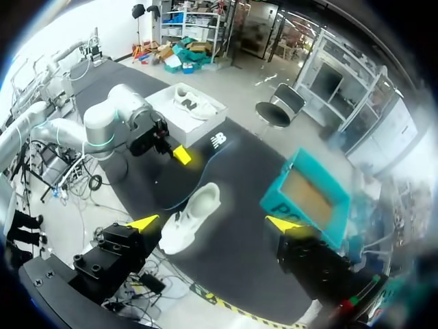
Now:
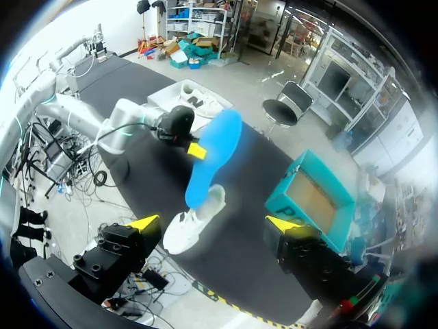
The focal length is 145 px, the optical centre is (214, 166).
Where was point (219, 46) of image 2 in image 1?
[212, 50]
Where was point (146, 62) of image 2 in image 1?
[141, 67]
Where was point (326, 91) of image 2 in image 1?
[318, 93]
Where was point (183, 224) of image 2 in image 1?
[179, 223]
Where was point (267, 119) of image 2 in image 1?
[261, 121]
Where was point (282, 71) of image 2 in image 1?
[276, 75]
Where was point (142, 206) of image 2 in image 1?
[138, 209]
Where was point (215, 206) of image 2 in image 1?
[209, 205]
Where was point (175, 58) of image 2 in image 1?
[169, 63]
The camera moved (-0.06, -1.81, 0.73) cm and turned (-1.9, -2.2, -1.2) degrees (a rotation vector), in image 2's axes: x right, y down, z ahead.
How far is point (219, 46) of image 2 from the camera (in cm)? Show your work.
Same point in image 1: (212, 50)
Lens distortion: too large to triangulate
Depth by eye ≈ 247.3 cm
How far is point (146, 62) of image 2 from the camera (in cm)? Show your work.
Same point in image 1: (141, 67)
Lens distortion: too large to triangulate
Depth by eye ≈ 271.6 cm
